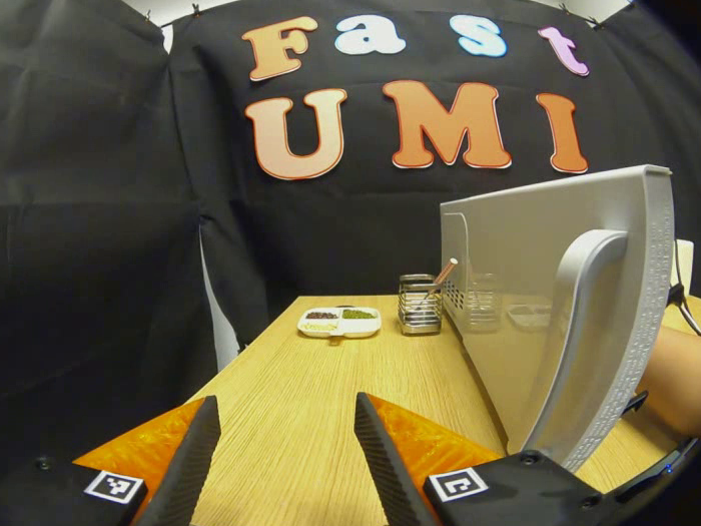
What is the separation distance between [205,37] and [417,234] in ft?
3.793

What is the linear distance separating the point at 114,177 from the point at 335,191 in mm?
622

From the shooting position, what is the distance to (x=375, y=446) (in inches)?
4.29

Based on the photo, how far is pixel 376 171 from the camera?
90.2 centimetres

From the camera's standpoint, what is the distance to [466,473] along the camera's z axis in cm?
7.2

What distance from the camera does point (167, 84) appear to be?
84.1cm

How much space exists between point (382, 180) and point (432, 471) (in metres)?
0.897

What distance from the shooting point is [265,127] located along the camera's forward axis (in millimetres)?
901

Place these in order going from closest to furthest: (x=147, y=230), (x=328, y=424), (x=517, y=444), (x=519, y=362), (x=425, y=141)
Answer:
(x=517, y=444) < (x=519, y=362) < (x=328, y=424) < (x=147, y=230) < (x=425, y=141)

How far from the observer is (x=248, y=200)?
97.0 centimetres

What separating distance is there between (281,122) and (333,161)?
221mm

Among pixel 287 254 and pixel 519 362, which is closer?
pixel 519 362

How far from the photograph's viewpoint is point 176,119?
35.02 inches

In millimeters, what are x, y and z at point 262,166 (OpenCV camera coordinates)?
(-265, -345, 934)

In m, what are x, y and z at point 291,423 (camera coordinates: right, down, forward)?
(-0.054, 0.196, 0.301)

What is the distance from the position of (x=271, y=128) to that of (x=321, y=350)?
0.772 m

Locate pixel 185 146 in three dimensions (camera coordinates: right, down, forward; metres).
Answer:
(-0.535, -0.452, 0.906)

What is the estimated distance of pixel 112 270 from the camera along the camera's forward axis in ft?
1.926

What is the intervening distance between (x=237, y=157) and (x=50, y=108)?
0.625 meters

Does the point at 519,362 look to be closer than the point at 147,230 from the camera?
Yes

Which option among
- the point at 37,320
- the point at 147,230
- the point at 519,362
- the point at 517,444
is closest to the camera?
the point at 517,444

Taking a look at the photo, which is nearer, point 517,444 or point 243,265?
point 517,444

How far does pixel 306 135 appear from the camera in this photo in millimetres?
899
